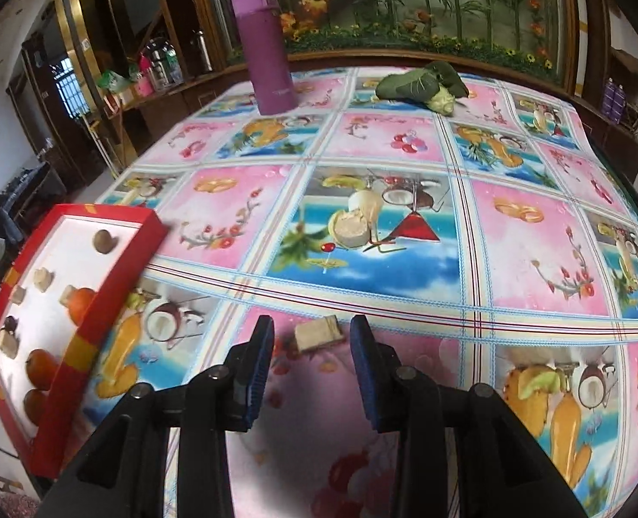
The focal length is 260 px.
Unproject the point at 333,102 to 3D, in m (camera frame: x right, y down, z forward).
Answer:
(0.025, -0.248, 0.367)

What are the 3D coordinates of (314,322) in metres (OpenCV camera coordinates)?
(-0.002, 0.034, 0.139)

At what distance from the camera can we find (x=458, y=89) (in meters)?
0.289

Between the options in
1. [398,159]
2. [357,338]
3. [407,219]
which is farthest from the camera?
[398,159]

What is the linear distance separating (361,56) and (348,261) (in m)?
1.152

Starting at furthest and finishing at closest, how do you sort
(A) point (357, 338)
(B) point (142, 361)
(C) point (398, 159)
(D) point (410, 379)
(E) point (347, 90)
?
(E) point (347, 90) > (C) point (398, 159) > (B) point (142, 361) > (A) point (357, 338) > (D) point (410, 379)

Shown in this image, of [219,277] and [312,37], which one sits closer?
[219,277]

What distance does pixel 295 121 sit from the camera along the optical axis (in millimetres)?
329

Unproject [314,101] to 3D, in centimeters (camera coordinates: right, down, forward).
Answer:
(-0.5, -26.0, 38.1)

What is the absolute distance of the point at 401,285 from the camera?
151 mm

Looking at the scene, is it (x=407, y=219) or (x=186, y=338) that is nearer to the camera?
(x=186, y=338)

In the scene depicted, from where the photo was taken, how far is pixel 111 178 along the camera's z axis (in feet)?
7.560

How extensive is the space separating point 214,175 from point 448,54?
1184 mm

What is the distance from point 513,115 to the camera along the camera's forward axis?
30.1cm

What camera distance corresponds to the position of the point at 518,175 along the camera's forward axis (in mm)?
205

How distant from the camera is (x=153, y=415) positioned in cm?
5.5

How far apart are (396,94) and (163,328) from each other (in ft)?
1.360

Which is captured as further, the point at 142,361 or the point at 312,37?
the point at 312,37

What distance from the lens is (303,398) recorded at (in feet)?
0.383

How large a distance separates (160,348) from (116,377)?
0.151 ft

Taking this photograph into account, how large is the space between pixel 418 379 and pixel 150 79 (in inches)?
76.42

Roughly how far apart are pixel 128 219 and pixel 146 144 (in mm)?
2049

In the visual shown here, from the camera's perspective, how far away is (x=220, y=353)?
0.136m
